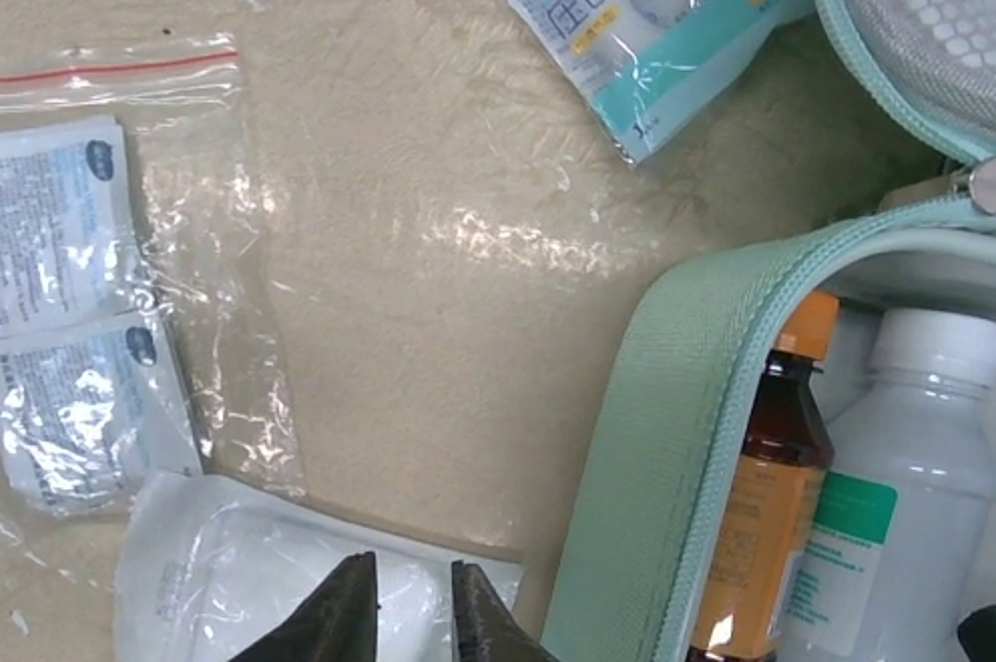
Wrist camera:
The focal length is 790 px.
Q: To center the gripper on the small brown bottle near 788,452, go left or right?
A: Right
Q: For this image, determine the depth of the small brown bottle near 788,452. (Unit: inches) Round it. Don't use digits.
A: Seven inches
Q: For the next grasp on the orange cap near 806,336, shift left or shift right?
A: Right
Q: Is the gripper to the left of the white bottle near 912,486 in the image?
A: Yes
